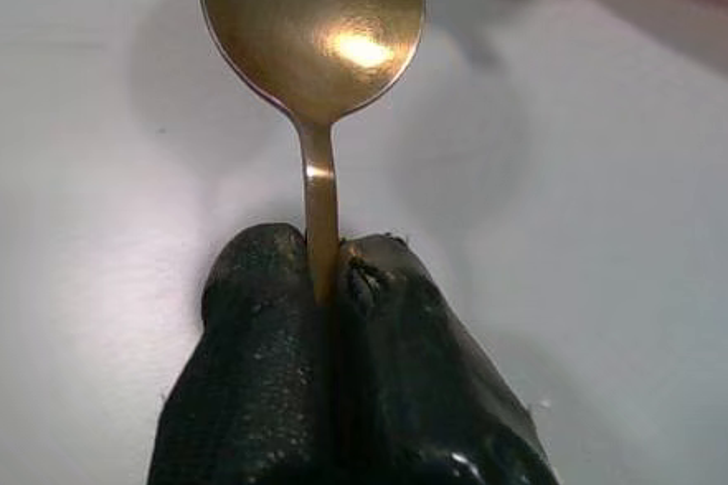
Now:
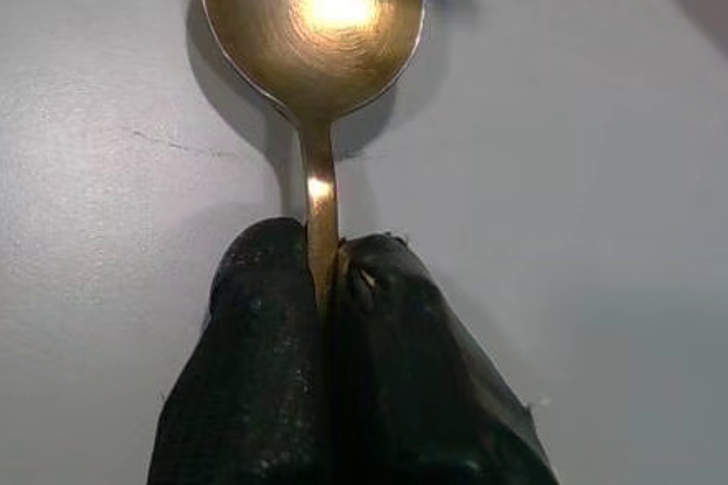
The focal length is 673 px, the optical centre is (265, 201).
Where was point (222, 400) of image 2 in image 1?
on the gripper
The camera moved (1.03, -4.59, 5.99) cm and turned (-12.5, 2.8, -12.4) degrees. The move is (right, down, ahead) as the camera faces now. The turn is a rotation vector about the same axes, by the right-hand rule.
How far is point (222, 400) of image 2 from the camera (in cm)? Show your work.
In image 1: it moves with the camera, so can't triangulate
Depth: about 6.4 cm
